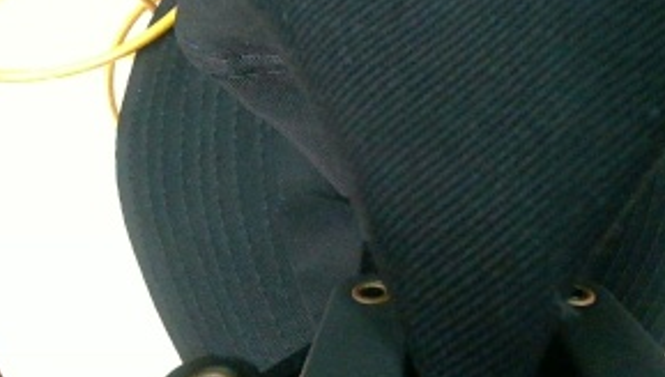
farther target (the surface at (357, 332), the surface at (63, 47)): The surface at (63, 47)
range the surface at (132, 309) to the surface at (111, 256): 40 millimeters
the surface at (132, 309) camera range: 360 millimeters
